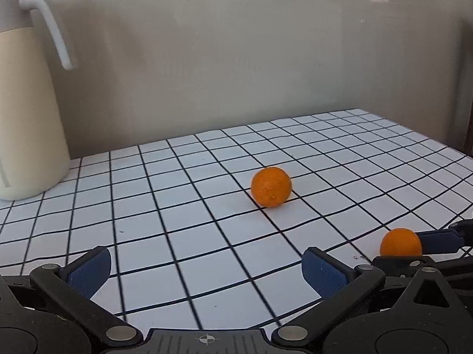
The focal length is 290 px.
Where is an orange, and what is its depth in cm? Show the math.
Location: (271, 184)
Edge pixels: (250, 187), (291, 187)
Span in pixels = 291 - 250 = 41 px
True span ≈ 3.9 cm
Distance = focal length * true span / span in pixels = 290 * 3.9 / 41 = 27.6 cm
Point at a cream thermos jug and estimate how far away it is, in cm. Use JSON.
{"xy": [15, 123], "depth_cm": 29.4}
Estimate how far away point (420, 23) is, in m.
0.573
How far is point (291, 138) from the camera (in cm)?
44.4
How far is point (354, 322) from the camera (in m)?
0.060
